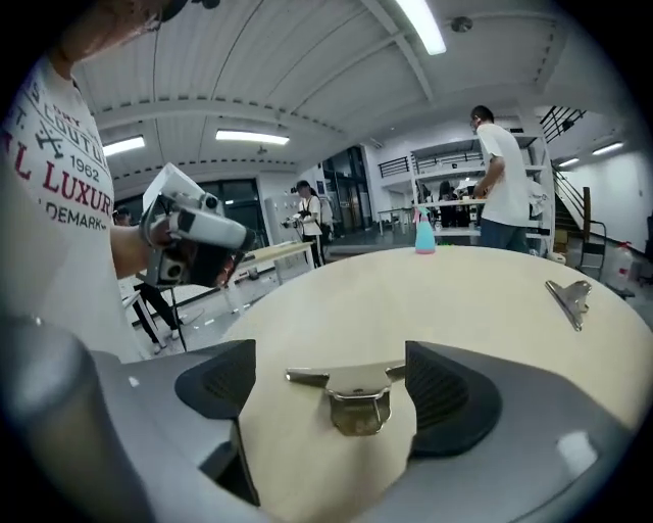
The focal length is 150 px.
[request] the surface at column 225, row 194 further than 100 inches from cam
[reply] Yes
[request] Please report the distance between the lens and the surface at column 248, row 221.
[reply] 3.643 metres
